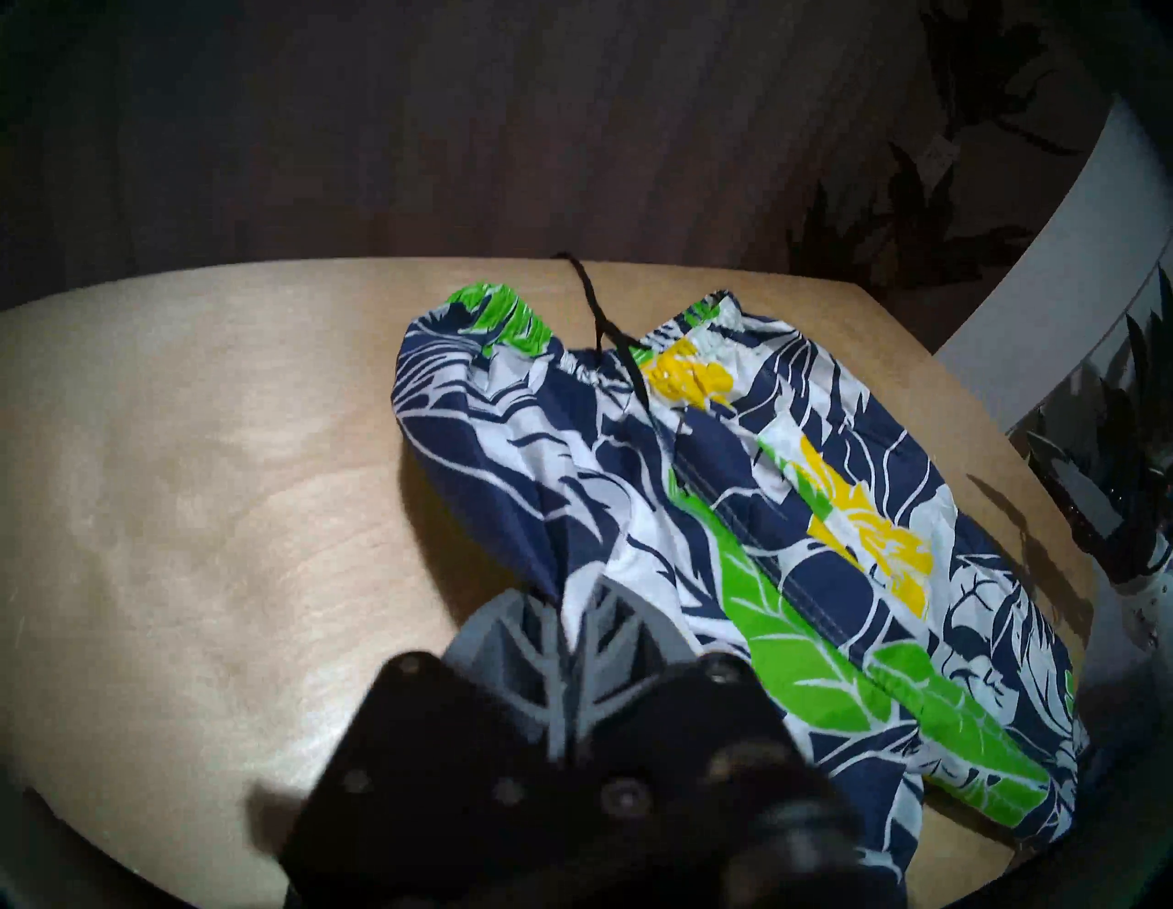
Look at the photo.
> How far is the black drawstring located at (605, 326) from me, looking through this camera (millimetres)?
364
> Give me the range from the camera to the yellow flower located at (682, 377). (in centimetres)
32.3
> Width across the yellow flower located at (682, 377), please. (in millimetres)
57
